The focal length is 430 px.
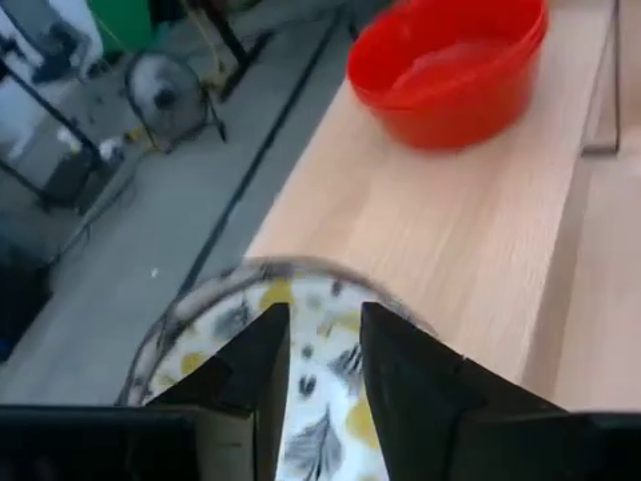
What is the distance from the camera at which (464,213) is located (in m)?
0.27

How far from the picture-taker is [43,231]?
2.75 meters

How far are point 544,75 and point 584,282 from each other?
0.551 ft

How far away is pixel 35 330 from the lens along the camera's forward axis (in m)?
2.17

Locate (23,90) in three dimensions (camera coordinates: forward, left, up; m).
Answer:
(2.956, 2.150, 1.088)

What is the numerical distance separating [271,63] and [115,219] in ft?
4.71

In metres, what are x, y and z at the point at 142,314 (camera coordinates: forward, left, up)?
(1.877, 0.801, -0.333)

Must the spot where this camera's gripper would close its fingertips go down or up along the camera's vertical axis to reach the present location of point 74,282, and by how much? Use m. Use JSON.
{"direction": "down", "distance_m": 0.213}

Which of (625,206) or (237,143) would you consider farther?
(237,143)

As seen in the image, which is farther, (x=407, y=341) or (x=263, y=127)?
(x=263, y=127)

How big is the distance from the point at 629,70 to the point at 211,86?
9.984 ft

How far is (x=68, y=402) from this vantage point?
172.9cm

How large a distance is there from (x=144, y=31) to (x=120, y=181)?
195.6cm

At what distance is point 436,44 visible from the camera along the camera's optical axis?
1.126 ft

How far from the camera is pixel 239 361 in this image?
7.0 centimetres

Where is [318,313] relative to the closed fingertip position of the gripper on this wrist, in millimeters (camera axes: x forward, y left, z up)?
(69, 3, -10)

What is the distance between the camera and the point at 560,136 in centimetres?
26.7

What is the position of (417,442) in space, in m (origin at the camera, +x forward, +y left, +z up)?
(0.072, -0.016, -0.033)

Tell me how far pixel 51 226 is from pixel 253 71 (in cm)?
173.7

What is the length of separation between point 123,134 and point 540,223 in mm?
3498

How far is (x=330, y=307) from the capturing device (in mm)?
178

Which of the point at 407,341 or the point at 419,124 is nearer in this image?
the point at 407,341

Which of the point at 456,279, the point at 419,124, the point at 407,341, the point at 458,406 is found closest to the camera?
the point at 458,406

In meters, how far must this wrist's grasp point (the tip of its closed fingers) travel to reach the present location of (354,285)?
0.07

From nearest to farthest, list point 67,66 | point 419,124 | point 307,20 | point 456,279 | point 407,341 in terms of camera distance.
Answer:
point 407,341, point 456,279, point 419,124, point 307,20, point 67,66

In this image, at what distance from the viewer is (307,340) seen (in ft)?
0.60

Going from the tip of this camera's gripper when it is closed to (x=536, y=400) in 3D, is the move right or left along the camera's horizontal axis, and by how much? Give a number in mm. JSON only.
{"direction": "right", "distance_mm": 28}
